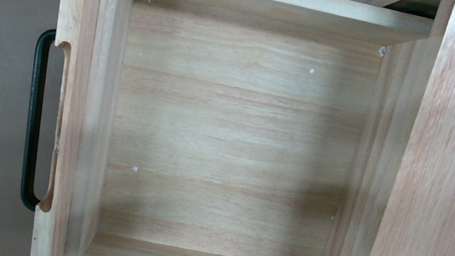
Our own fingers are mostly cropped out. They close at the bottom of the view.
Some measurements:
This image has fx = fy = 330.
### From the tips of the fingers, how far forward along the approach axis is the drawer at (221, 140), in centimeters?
~19.2 centimeters

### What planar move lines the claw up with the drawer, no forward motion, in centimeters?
right 4.7 centimeters, then up 2.6 centimeters

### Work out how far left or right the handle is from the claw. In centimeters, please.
left 12.5 centimeters

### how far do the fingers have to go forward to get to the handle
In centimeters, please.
~14.0 centimeters

